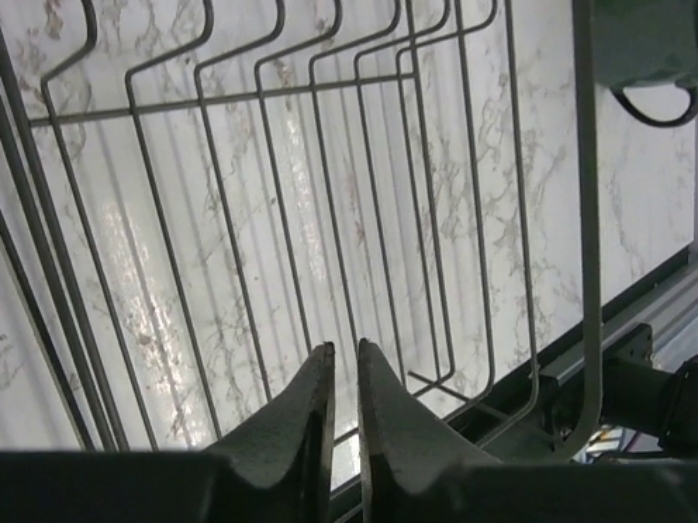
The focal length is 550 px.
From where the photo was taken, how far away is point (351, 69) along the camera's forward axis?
12.51 inches

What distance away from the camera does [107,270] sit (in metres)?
0.245

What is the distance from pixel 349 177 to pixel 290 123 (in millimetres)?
49

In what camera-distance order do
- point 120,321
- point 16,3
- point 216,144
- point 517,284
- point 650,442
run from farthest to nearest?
point 650,442
point 517,284
point 216,144
point 120,321
point 16,3

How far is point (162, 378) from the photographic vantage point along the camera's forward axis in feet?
0.871

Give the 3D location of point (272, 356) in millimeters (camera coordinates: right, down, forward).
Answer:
(-42, 53, 304)

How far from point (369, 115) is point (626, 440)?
0.467 metres

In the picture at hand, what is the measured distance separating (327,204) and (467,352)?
0.564 ft

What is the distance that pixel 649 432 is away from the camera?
0.494 metres

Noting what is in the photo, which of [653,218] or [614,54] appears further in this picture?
[653,218]

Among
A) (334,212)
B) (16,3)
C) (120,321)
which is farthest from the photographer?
(334,212)

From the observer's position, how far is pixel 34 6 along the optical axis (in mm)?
219

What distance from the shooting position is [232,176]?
27.9cm

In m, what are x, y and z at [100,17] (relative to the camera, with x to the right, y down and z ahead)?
(-0.104, -0.102, 0.234)

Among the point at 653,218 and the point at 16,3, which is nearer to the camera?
the point at 16,3

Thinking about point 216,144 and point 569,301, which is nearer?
point 216,144

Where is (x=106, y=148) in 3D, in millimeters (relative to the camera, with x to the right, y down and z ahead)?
(-105, -49, 240)

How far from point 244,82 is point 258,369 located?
0.489 ft

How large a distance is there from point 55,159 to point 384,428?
0.202 meters

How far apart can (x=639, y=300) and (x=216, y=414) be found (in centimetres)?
52.0

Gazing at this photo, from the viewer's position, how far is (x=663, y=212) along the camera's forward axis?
605mm

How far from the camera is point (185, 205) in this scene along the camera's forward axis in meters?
0.265

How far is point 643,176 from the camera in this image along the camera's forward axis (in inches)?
22.25
